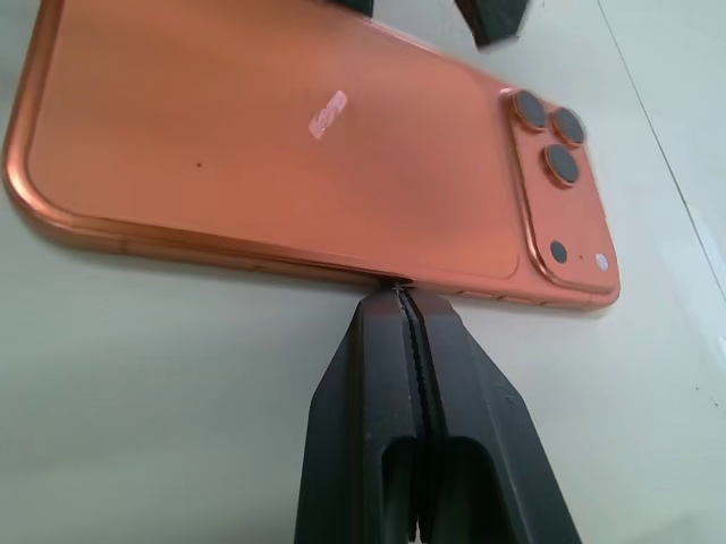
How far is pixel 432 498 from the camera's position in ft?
0.200

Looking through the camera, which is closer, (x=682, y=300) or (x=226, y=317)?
(x=226, y=317)

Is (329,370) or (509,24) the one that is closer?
(329,370)

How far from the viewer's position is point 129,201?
7.7 centimetres

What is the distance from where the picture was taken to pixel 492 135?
0.437ft

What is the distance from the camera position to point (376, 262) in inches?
3.66

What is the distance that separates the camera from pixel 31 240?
0.074 meters

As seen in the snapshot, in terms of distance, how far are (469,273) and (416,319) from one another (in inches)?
1.34

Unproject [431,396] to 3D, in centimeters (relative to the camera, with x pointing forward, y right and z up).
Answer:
(6.2, 1.0, -1.7)

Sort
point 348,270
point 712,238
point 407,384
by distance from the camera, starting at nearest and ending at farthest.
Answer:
1. point 407,384
2. point 348,270
3. point 712,238

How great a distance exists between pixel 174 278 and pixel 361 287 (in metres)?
0.038

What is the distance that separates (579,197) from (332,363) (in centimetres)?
10.5

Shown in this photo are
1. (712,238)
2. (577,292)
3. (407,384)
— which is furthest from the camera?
(712,238)

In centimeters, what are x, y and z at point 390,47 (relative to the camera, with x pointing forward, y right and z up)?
(12.4, 0.9, 6.3)

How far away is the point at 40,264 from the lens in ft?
0.244

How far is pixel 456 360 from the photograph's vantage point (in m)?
0.067

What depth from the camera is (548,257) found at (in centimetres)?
12.1

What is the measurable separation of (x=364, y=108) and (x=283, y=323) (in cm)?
5.7

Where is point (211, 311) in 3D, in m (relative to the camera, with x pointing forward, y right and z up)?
(0.084, -0.027, -0.007)

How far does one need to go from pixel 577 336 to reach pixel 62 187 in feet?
0.432

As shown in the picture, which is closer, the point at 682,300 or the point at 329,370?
the point at 329,370

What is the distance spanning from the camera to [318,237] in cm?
8.9

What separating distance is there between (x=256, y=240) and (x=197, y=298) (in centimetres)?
1.5
